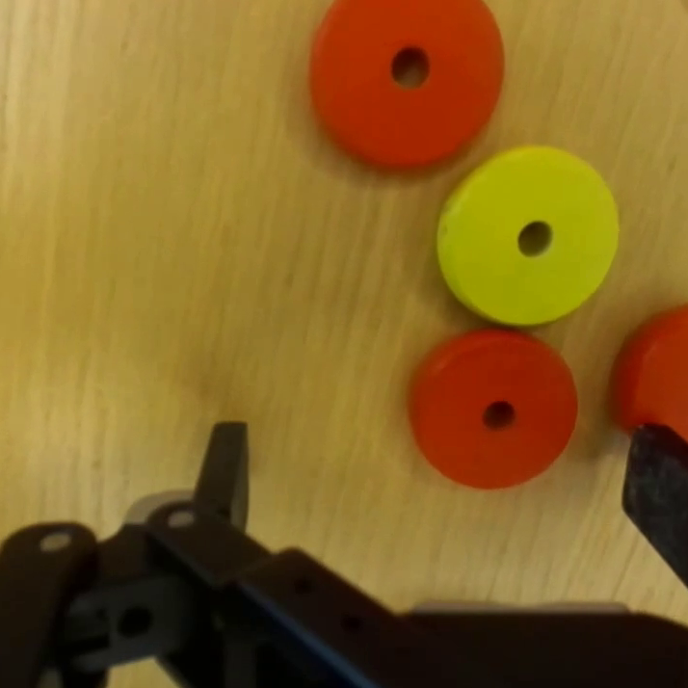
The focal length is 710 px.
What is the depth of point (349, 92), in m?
0.132
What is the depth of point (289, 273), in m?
0.153
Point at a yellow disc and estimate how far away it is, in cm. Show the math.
Position in the image: (527, 242)
Edge pixels: (462, 302), (594, 170)
Size in the image = √((594 − 462)² + (302 − 170)²) = 187 px
Physical size ≈ 3.6 cm
Distance = focal length × physical size / size in the image = 710 × 3.6 / 187 = 13.7 cm
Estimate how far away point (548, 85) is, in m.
0.144
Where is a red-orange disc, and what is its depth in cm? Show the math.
Position in the image: (492, 396)
Edge pixels: (410, 409), (577, 409)
Size in the image = 577 − 410 = 167 px
Physical size ≈ 3.7 cm
Distance = focal length × physical size / size in the image = 710 × 3.7 / 167 = 15.7 cm
